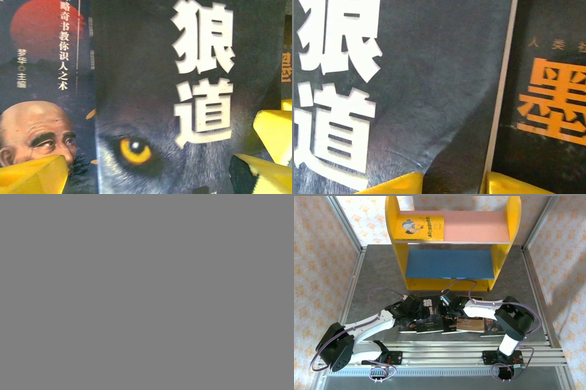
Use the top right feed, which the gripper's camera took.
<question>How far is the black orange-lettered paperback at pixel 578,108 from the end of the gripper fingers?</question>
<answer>5.2 cm</answer>
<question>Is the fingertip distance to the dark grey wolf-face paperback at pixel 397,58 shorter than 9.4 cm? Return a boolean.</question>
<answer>true</answer>
